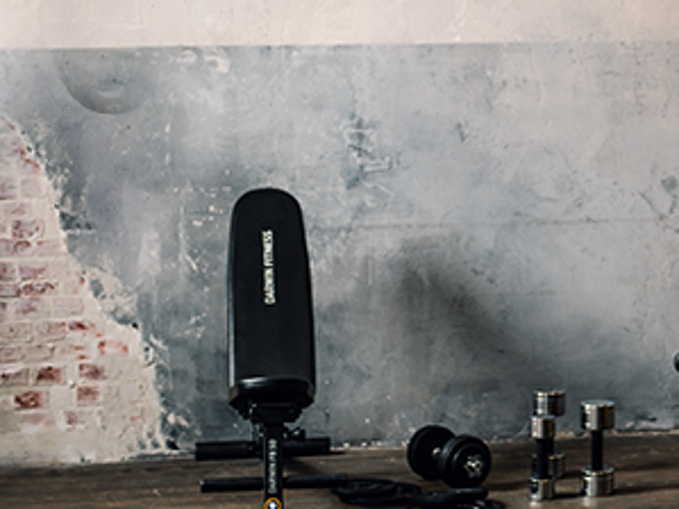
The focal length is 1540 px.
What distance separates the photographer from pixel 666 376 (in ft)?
16.3

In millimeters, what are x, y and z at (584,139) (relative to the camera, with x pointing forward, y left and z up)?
(4892, -787, 368)

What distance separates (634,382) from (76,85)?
6.54 feet

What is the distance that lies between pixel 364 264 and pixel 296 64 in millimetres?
664

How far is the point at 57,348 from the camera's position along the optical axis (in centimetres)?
491

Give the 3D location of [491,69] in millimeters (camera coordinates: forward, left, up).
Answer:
(4857, -482, 587)

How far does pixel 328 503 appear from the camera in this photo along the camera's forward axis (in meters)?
4.36

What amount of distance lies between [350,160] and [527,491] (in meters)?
1.20

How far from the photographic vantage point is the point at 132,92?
15.9ft

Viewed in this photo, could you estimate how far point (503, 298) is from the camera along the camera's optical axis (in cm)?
493

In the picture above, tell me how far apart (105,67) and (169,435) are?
1.16 m

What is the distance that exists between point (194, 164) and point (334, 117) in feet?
1.50

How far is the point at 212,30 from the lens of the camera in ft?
15.9

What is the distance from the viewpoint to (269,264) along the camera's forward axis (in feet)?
14.2

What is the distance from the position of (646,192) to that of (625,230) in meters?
0.14

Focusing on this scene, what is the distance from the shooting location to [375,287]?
4.93 m

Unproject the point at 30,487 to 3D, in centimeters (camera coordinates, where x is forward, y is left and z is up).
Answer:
(467, 88, -67)

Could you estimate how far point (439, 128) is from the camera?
16.0 feet
